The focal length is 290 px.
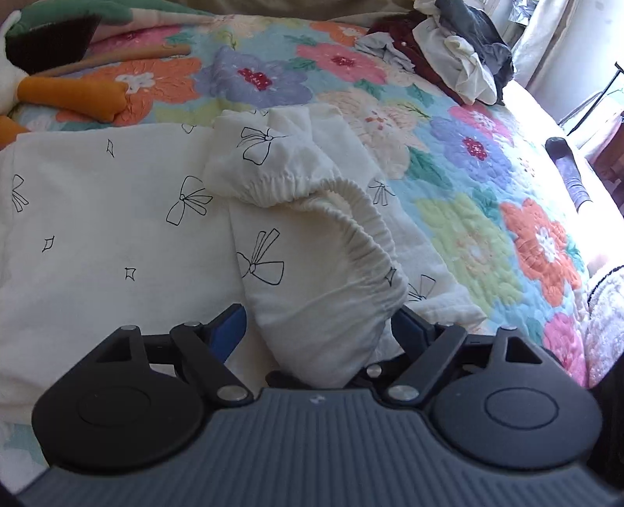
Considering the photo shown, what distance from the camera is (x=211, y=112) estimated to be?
0.874 ft

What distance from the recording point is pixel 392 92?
1.360 ft

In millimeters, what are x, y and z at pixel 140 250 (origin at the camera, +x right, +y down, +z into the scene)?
(-116, 6, 167)

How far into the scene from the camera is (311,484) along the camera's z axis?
0.037 m

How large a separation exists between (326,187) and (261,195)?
36 millimetres

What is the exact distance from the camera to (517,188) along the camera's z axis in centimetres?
38.3

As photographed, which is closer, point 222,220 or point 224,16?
point 222,220

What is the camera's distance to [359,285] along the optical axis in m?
0.139

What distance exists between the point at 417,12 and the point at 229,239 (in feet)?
2.421

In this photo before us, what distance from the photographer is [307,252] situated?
152 mm

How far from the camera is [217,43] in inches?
13.56

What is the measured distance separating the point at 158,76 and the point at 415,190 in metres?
0.333

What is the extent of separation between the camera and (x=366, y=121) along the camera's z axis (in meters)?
0.340

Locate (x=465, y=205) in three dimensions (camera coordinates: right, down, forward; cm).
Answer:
(17.7, -4.2, 30.9)

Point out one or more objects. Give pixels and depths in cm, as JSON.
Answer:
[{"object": "white bow-print garment", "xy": [116, 218], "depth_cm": 16.9}]

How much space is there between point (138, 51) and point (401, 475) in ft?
1.574

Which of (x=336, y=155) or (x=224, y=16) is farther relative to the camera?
(x=224, y=16)

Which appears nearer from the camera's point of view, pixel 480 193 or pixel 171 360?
pixel 171 360
